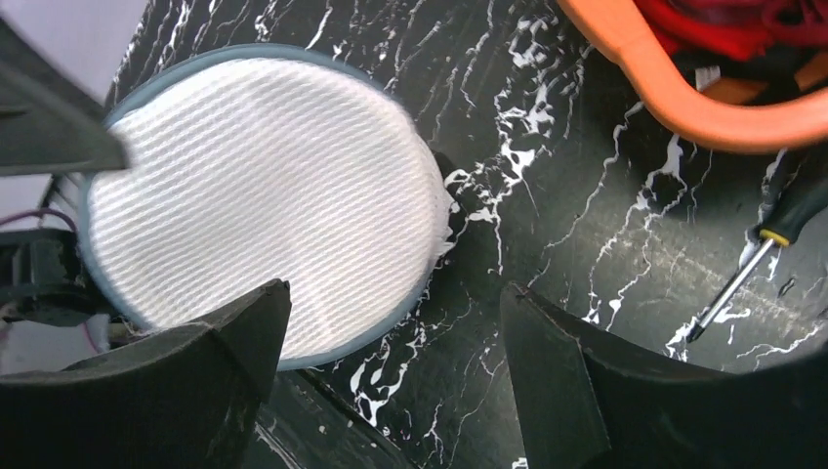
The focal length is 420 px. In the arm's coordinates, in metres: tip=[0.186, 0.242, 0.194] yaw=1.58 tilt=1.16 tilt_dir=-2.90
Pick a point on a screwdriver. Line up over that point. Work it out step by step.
Screwdriver: pixel (803, 200)
Spot straight below the gripper: (516, 312)
Offset right in the image ≈ 0.165 m
Offset up in the image ≈ 0.053 m
Image right, in the arm's axes = (cos(yaw), sin(yaw)) = (cos(1.58), sin(1.58)) = (-0.009, 1.000)
Image up, in the arm's axes = (-sin(yaw), cos(yaw)) = (-1.000, -0.009)
Move = offset right × image right + offset up × image up = 0.165 × (-0.009, 1.000) + 0.053 × (-1.000, -0.009) = (-0.054, 0.165) m
Goal = tip + move = (0.186, 0.242) + (-0.054, 0.165) = (0.132, 0.407) m
Length of the move = √((-0.054)² + 0.165²) = 0.174 m
Lined up to begin with (within 0.02 m)? 0.174 ≥ 0.02, so no
